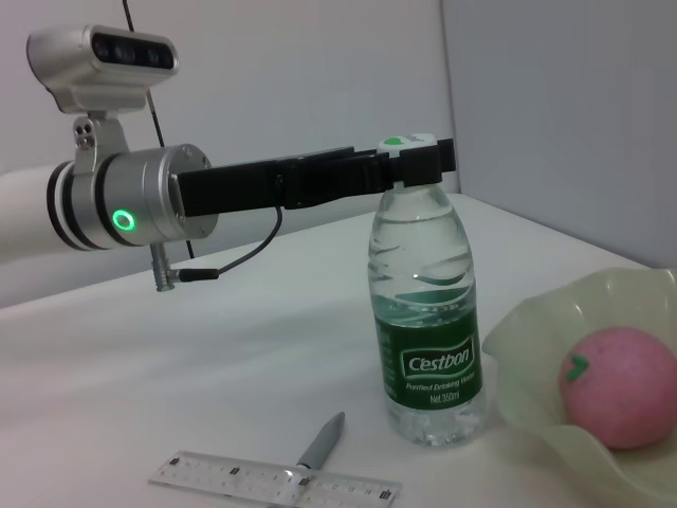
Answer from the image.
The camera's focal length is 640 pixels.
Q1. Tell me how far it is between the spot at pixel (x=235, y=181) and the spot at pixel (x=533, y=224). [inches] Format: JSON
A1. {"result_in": 17.7}

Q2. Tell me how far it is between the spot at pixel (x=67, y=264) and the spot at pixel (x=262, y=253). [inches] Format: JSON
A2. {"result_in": 8.8}

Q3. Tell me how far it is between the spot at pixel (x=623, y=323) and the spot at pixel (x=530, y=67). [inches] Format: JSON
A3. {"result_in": 12.5}

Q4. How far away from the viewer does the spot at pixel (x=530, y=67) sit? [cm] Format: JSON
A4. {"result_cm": 64.0}

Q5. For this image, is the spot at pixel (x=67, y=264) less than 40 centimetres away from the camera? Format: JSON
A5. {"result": false}

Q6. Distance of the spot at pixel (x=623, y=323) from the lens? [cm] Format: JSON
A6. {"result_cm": 42.1}

